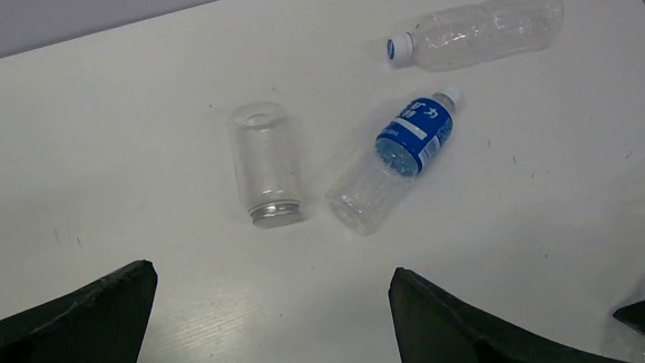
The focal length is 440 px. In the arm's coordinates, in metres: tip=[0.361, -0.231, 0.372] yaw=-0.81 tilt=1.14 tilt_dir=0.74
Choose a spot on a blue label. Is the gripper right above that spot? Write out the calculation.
Blue label: at (420, 127)
Going straight down, the gripper lands at: (269, 319)
Error right in the image ≈ 0.158 m
Error up in the image ≈ 0.200 m
Image right, in the arm's axes = (cos(yaw), sin(yaw)) = (cos(-0.81), sin(-0.81)) = (0.689, -0.724)
Image up, in the arm's axes = (-sin(yaw), cos(yaw)) = (0.724, 0.689)
Move = error right × image right + error up × image up = 0.158 × (0.689, -0.724) + 0.200 × (0.724, 0.689) = (0.254, 0.023) m
Target = tip + move = (0.361, -0.231) + (0.254, 0.023) = (0.615, -0.208) m
Distance to move = √(0.254² + 0.023²) = 0.255 m
Lined up (within 0.02 m)? 0.255 ≥ 0.02, so no
